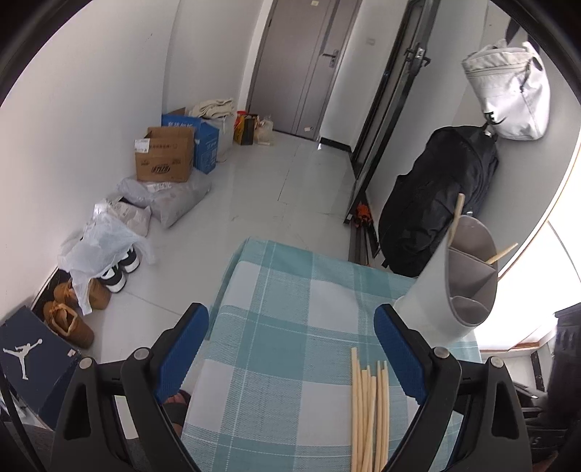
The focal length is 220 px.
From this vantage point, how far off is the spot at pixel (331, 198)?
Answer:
Around 138.2 cm.
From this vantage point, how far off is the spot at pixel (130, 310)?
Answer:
Around 57.8 cm.
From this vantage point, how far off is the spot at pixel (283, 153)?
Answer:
Around 176.3 cm.
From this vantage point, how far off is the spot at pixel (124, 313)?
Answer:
Around 56.2 cm.
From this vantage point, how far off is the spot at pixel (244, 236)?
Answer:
Around 95.8 cm.
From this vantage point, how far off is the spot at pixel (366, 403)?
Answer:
Around 19.7 cm.
